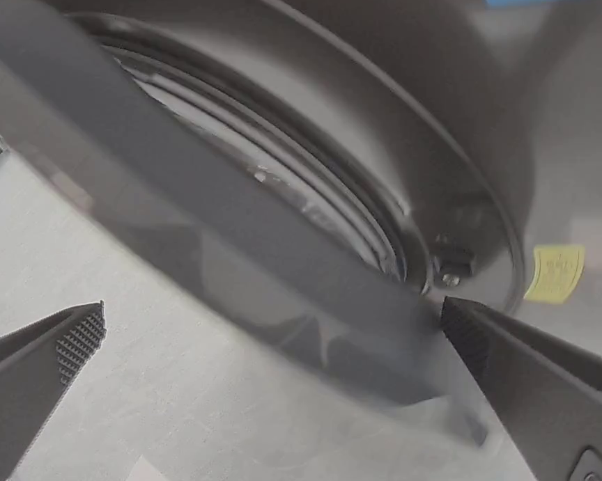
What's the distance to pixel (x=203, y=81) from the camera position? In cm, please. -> Pixel (x=203, y=81) sits about 12.4 cm away.
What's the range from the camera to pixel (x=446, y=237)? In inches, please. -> It's 5.9 in away.
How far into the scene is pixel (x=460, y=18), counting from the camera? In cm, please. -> It's about 6.0 cm away.
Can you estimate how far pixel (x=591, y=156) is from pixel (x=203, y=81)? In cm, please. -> approx 12.8 cm
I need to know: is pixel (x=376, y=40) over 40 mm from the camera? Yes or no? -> yes
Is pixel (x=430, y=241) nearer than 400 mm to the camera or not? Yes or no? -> yes
